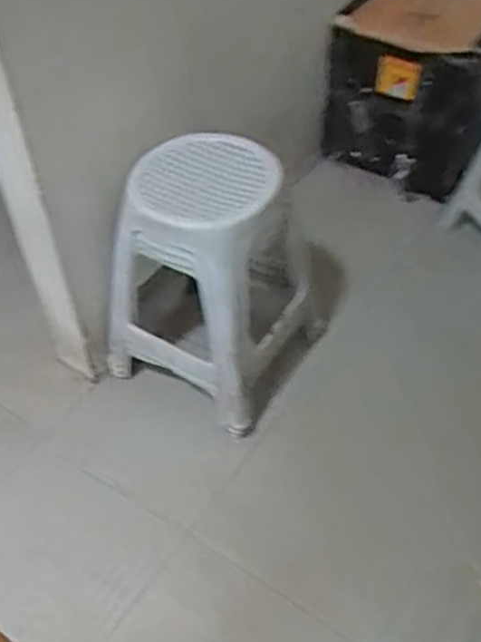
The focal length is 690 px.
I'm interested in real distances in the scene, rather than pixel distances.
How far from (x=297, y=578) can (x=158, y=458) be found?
1.301ft

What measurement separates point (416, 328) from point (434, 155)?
47.5cm

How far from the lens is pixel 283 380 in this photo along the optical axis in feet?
4.932

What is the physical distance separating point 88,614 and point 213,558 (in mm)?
244

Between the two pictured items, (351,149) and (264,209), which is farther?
(351,149)

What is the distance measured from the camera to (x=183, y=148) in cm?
119.4

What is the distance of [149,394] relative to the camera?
1475 mm

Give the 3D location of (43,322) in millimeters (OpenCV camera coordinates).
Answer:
(-425, 3, 1453)

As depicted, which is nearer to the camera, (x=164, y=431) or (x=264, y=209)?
(x=264, y=209)

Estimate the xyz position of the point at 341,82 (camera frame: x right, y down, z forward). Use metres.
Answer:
(0.248, -0.587, 1.758)

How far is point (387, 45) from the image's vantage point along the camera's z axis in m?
1.619

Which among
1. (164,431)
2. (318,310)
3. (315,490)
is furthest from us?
(318,310)

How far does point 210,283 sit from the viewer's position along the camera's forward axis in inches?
48.24

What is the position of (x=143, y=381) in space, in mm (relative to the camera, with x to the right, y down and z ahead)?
(-213, 132, 1489)

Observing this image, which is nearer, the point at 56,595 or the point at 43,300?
the point at 56,595

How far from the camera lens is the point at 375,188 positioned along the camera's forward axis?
1.879 metres

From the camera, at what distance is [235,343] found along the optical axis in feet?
4.425

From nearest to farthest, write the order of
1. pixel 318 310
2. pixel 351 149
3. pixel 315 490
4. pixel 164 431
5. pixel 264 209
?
pixel 264 209
pixel 315 490
pixel 164 431
pixel 318 310
pixel 351 149

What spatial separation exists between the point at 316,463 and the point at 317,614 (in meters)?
0.295

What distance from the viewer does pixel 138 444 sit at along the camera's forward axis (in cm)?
143.4

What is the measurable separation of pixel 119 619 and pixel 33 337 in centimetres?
60.9

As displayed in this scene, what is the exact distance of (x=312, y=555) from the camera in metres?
1.201

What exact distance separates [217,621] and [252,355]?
0.502 meters
